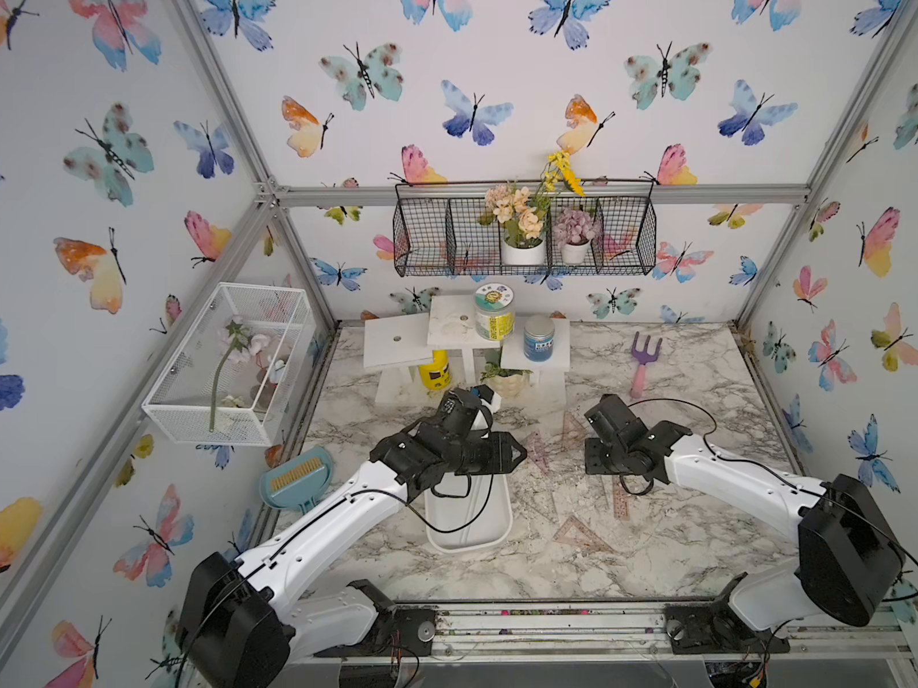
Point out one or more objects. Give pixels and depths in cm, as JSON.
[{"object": "purple flowers white pot", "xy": [575, 228], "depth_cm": 90.9}, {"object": "green lid jar", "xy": [495, 305], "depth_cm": 83.4}, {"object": "purple garden fork", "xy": [644, 356], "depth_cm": 116.1}, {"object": "pink artificial flower stem", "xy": [232, 334], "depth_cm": 75.5}, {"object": "beige flowers white pot", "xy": [521, 212], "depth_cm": 82.1}, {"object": "blue can", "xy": [539, 331], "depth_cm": 88.7}]
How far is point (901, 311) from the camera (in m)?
0.75
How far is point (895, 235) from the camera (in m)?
0.76
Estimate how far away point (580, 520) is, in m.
0.88
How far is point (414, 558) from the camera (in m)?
0.84
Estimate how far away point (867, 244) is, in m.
0.83
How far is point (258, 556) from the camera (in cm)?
42.8
